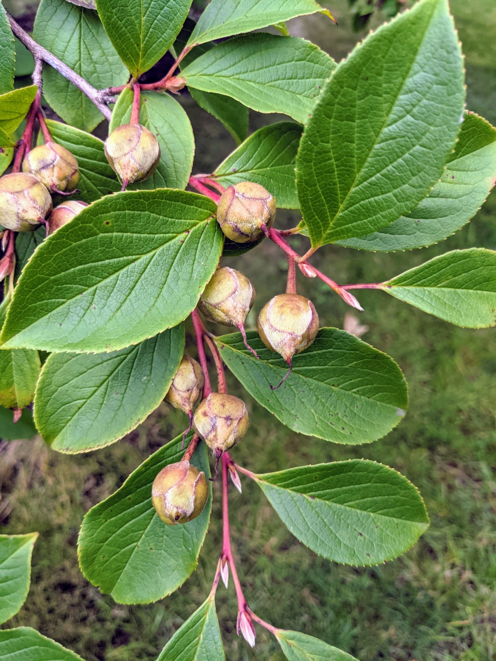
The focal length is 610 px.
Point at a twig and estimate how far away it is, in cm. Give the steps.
Pixel: (63, 70)
Opposite edges: (8, 16), (111, 112)
Span in the image = √((111 - 8)² + (112 - 16)²) = 141 px
Physical span ≈ 5.4 cm
Distance from the camera = focal length × physical span / span in the image = 610 × 5.4 / 141 = 23.4 cm
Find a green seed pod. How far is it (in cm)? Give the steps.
Pixel: (221, 421)
Opposite edges: (217, 458), (223, 394)
Span in the image = √((223 - 217)² + (458 - 394)²) = 64 px
Physical span ≈ 2.1 cm
Distance from the camera = focal length × physical span / span in the image = 610 × 2.1 / 64 = 20.0 cm
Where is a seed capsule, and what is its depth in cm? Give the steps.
Pixel: (287, 326)
Opposite edges: (277, 387), (293, 293)
Span in the image = √((293 - 277)² + (387 - 293)²) = 95 px
Physical span ≈ 2.8 cm
Distance from the camera = focal length × physical span / span in the image = 610 × 2.8 / 95 = 18.0 cm
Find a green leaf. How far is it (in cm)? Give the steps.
Pixel: (324, 386)
Opposite edges: (223, 359), (406, 407)
Span in the image = √((406 - 223)² + (407 - 359)²) = 189 px
Physical span ≈ 6.8 cm
Distance from the camera = focal length × physical span / span in the image = 610 × 6.8 / 189 = 21.9 cm
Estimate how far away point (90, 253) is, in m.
0.167
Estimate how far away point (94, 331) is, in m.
0.168
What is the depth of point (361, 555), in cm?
21.6
